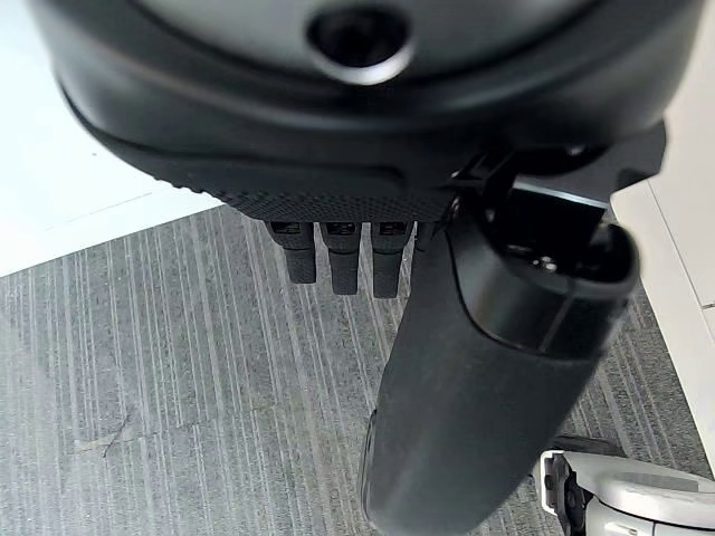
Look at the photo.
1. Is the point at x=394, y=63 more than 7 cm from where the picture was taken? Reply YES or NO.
NO.
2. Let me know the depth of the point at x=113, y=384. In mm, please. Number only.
615
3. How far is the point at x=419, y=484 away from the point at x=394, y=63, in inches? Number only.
3.2
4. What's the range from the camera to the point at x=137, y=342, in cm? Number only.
62.2
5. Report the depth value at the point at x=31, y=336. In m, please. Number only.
0.668
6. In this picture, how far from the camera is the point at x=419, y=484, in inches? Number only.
3.0
